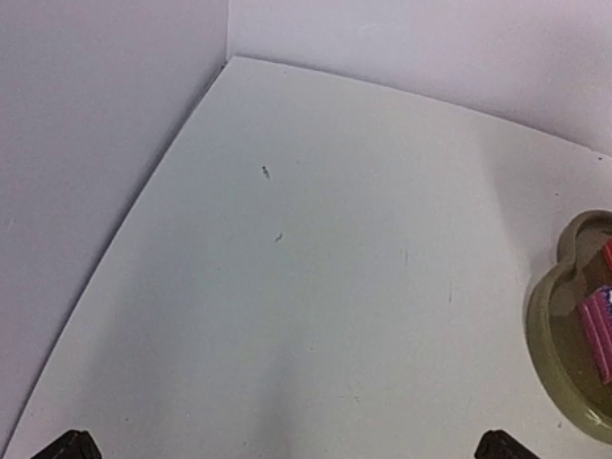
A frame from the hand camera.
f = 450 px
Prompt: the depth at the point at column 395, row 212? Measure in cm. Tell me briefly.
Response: The point at column 395, row 212 sits about 36.8 cm away.

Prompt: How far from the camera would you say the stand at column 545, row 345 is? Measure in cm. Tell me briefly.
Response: 28.1 cm from the camera.

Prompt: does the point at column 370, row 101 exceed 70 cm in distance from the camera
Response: no

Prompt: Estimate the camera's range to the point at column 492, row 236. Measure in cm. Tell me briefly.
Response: Somewhere near 36.6 cm.

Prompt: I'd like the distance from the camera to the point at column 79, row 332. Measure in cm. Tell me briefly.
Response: The depth is 26.0 cm.

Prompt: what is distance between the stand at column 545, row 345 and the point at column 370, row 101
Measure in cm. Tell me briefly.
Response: 31.2 cm or so.

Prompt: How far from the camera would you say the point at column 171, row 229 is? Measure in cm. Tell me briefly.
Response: It's roughly 32.6 cm from the lens.

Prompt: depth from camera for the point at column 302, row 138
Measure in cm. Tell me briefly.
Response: Roughly 41.7 cm from the viewpoint.

